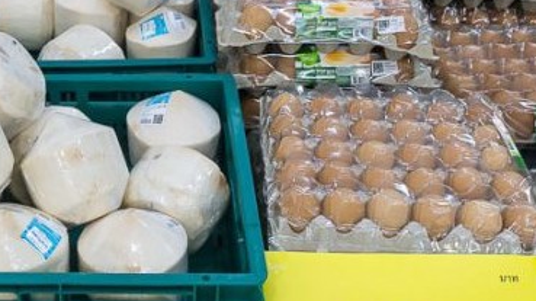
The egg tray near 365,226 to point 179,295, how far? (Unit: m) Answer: Somewhere around 0.216 metres.
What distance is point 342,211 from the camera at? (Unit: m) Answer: Estimated at 1.187 metres.
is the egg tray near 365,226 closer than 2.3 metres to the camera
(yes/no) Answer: Yes
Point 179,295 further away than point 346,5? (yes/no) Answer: No
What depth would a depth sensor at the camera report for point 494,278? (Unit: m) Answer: Around 1.099 metres.
